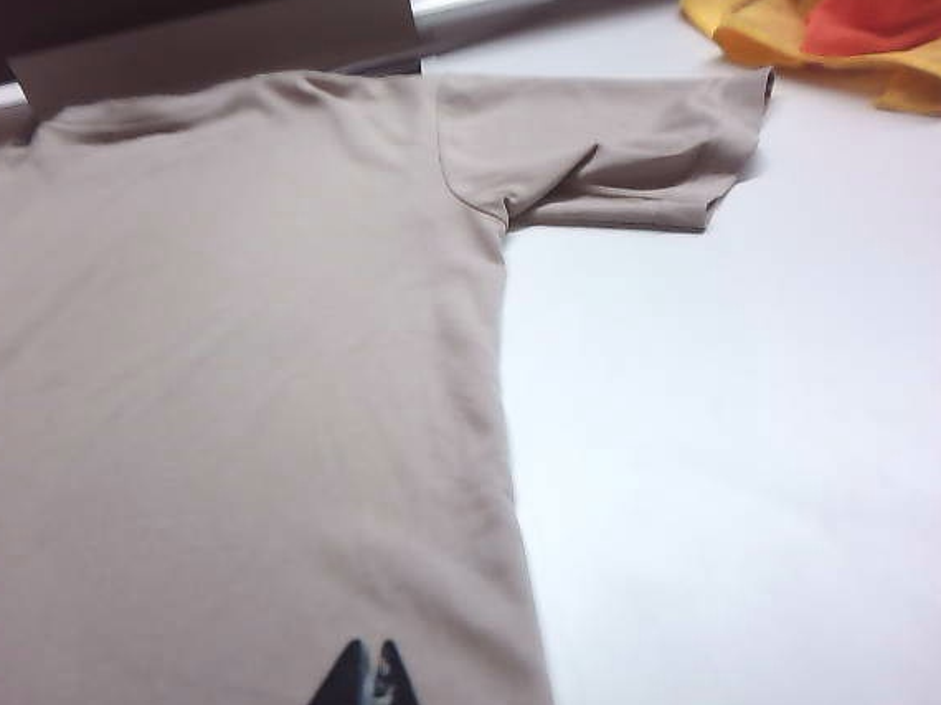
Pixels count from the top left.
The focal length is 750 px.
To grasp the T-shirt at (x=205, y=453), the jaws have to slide left.
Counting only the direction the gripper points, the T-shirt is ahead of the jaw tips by 22.7 cm.
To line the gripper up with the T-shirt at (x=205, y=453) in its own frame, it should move 10.9 cm left and 14.6 cm down.
